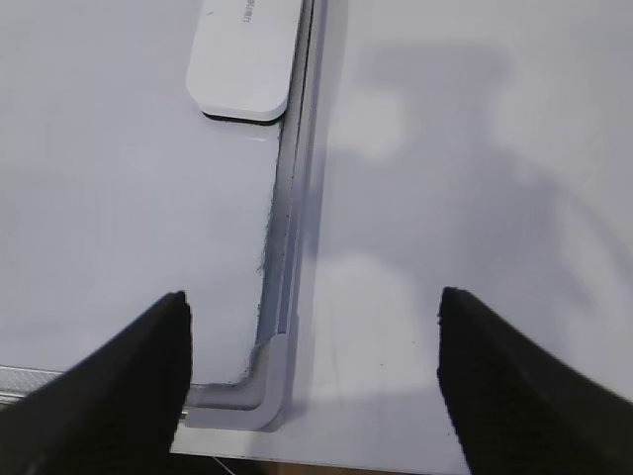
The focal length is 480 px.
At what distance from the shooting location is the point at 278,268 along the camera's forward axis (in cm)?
27.6

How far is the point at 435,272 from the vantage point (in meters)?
0.288

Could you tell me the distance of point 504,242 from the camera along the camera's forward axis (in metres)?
0.297

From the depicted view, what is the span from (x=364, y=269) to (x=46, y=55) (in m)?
0.253

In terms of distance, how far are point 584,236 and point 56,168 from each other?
1.063 feet

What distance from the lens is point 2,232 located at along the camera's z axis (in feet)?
0.920

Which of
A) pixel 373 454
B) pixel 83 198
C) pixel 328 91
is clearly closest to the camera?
pixel 373 454

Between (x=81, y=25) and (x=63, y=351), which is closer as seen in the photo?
(x=63, y=351)

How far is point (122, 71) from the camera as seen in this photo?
1.062ft

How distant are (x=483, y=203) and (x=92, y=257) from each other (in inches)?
9.27

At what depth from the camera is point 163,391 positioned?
100 millimetres

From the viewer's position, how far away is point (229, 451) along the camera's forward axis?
25.1 centimetres

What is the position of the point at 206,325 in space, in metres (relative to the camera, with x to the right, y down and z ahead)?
(-0.061, 0.057, 0.263)

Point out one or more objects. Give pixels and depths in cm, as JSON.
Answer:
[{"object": "blackboard", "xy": [287, 228], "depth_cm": 28.6}, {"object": "eraser", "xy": [245, 54], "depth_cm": 30.2}]

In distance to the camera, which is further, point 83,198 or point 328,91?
point 328,91

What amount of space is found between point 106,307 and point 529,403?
24.2 centimetres

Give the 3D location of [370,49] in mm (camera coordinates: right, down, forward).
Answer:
(36, -120, 344)

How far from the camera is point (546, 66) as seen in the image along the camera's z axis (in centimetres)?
34.4
